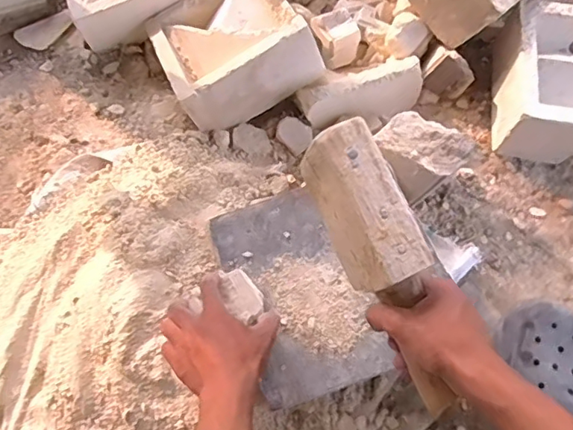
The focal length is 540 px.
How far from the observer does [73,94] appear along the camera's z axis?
821 mm

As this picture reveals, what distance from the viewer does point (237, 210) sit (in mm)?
676

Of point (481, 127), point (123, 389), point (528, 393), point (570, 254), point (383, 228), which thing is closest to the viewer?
point (528, 393)

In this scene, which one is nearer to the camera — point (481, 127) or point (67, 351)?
point (67, 351)

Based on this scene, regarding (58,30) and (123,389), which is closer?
(123,389)

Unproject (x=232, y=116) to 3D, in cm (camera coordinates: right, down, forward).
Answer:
(-7.7, -14.0, 76.1)

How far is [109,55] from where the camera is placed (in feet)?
2.789

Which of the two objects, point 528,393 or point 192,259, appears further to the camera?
point 192,259

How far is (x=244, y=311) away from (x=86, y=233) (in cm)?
23.8

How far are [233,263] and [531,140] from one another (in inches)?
17.54

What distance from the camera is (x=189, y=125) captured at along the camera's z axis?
0.786 m

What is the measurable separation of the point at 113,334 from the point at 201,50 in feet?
1.377

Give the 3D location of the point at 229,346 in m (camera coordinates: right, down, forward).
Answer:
(-0.054, 0.125, 0.509)

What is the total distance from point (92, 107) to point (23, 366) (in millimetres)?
402

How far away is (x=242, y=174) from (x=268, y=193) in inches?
1.74

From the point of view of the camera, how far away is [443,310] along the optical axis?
0.463 meters

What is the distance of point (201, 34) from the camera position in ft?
2.544

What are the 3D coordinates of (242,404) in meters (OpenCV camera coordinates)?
(-0.036, 0.155, 0.437)

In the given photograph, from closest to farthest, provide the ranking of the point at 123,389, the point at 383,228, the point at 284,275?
1. the point at 383,228
2. the point at 123,389
3. the point at 284,275

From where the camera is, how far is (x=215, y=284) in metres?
0.574

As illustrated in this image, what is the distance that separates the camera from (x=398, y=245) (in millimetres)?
449

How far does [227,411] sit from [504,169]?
1.803 feet

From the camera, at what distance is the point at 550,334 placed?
61.2 cm
